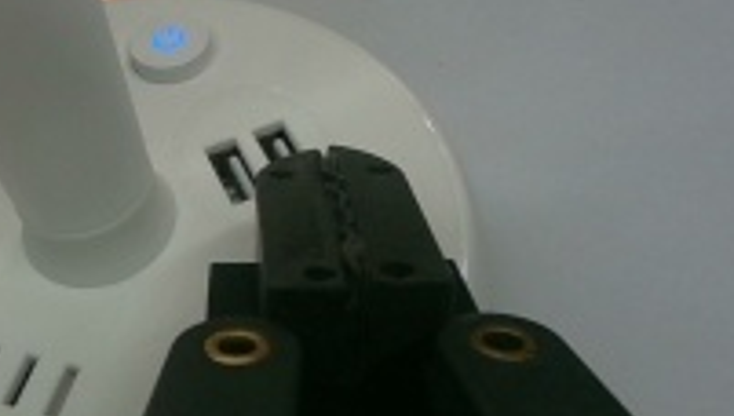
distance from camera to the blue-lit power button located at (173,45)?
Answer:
Approx. 14.3 centimetres
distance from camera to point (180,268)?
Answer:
Approx. 11.7 centimetres
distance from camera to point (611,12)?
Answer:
Approx. 19.5 centimetres
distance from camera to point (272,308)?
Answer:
Approx. 7.8 centimetres
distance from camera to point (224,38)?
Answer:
Approx. 14.7 centimetres
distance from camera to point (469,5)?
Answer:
Approx. 19.7 centimetres
